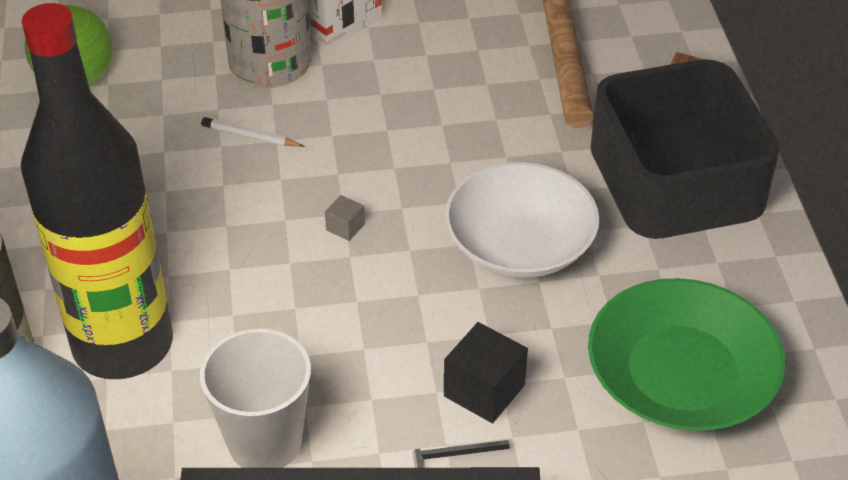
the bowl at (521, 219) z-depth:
1184 mm
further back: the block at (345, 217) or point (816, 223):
point (816, 223)
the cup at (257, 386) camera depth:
1036 mm
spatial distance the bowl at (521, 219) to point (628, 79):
149 mm
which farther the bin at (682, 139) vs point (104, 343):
the bin at (682, 139)
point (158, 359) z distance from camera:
1086 mm
